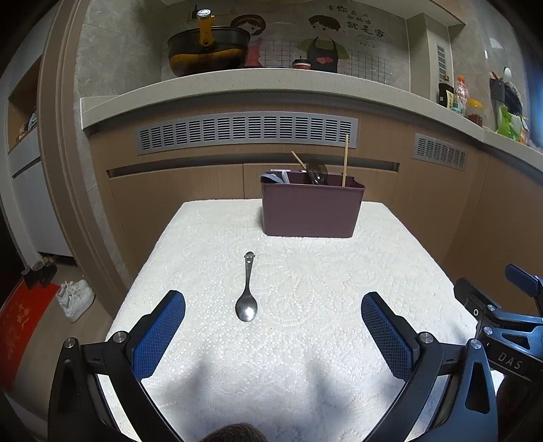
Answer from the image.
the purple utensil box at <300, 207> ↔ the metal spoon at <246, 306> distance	0.192 m
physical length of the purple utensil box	0.177 m
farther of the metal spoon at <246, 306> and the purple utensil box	The purple utensil box
